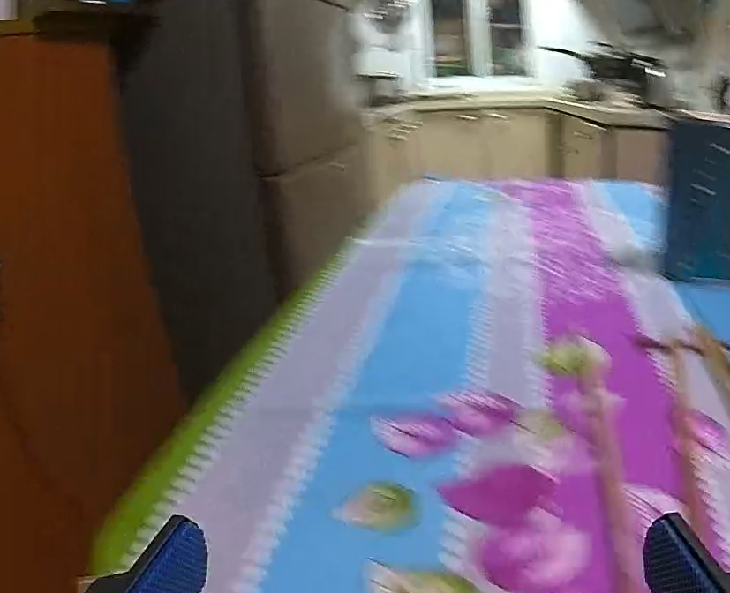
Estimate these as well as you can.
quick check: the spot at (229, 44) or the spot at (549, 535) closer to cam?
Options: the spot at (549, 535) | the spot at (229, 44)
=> the spot at (549, 535)
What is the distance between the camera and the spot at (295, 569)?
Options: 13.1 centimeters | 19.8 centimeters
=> 19.8 centimeters
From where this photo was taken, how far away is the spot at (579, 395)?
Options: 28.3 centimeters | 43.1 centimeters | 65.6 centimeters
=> 28.3 centimeters
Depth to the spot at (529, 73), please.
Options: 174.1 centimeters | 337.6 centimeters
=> 337.6 centimeters
